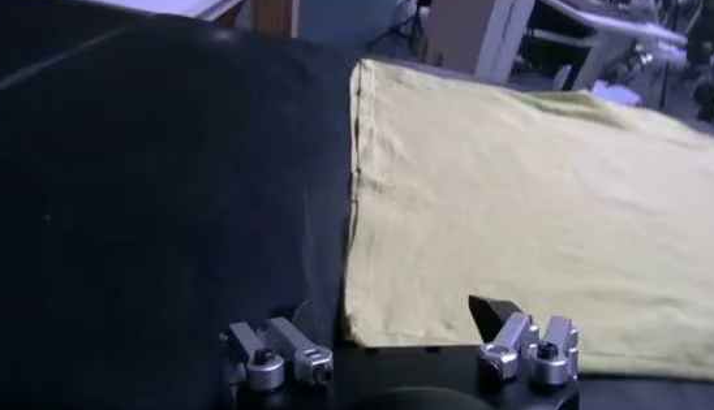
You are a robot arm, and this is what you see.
depth of point (420, 22)
[inches] Digits only.
138.4

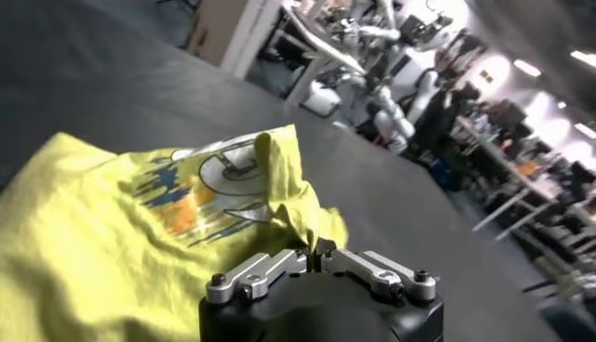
depth of point (79, 296)
[inches] Digits only.
8.1

